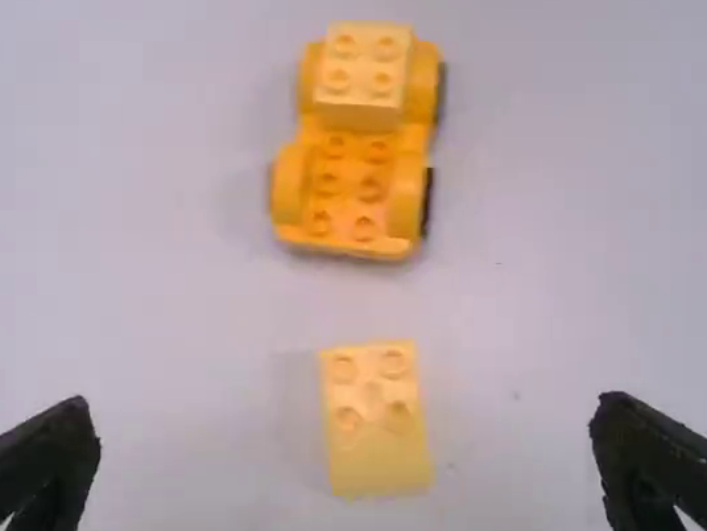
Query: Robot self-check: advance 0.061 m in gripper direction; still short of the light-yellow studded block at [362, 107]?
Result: Yep
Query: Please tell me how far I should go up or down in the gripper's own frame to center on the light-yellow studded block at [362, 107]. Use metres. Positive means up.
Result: 0.033
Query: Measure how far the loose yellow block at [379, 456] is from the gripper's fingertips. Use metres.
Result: 0.074
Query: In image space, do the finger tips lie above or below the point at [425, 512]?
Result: Above
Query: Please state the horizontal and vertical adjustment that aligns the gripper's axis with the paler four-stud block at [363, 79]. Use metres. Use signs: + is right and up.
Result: 0.007, 0.041
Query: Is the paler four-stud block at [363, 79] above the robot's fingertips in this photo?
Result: Yep
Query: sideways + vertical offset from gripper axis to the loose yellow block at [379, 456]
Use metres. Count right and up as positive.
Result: 0.011, -0.059
